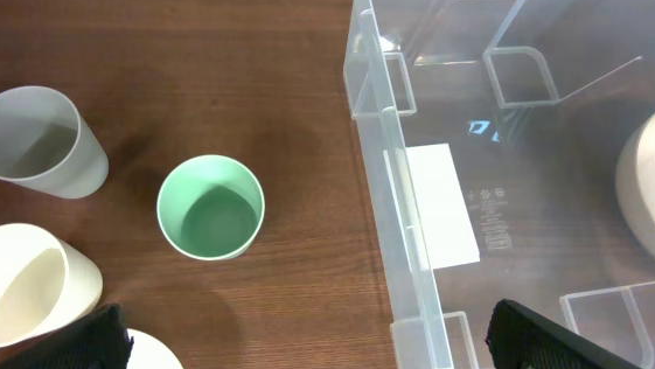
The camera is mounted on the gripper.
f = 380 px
* **estimated depth of the surface at (575, 283) (cm):** 37.9
* **point-to-point distance the surface at (575, 283)–the surface at (605, 298) (cm):** 3.3
* **distance camera to the surface at (318, 266) (cm):** 35.1
* **the surface at (429, 69) z-depth (cm):** 43.8
